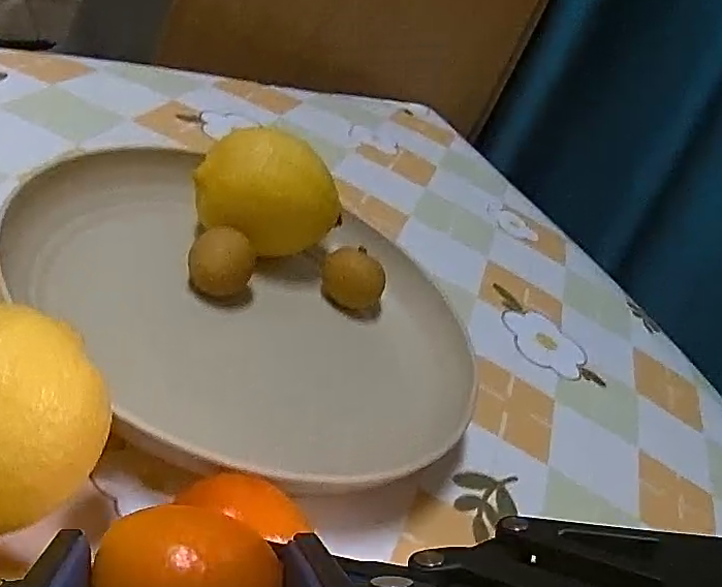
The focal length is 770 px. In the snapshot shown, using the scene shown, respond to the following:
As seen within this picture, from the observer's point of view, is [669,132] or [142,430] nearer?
[142,430]

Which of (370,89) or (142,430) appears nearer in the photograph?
(142,430)

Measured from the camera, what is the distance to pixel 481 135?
755 mm

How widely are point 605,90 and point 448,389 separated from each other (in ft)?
1.57

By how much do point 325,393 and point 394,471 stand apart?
63mm

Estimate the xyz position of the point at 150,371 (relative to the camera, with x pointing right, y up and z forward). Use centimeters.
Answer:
(-7.3, -2.7, 26.0)

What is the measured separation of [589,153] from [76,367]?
61.3cm

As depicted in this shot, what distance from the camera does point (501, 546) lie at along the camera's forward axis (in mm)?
186

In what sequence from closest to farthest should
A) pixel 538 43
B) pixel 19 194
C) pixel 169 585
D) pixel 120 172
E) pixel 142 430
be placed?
pixel 169 585 < pixel 142 430 < pixel 19 194 < pixel 120 172 < pixel 538 43

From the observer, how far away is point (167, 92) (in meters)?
0.48

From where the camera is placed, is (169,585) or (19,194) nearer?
(169,585)

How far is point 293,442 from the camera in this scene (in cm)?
26.4

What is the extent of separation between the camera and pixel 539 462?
1.085ft

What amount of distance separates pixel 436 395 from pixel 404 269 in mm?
74

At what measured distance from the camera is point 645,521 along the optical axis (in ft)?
1.10

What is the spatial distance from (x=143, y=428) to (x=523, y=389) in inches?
8.59

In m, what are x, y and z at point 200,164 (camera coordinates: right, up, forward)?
(-0.067, 0.056, 0.325)

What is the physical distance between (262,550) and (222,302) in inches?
6.60

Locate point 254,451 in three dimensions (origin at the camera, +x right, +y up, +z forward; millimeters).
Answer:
(-35, -52, 252)

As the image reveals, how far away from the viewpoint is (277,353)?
30.0 cm

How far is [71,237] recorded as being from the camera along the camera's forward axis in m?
0.29

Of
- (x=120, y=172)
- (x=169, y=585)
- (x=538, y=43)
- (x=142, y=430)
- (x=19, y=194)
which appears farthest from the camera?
(x=538, y=43)

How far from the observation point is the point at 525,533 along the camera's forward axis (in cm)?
18.1
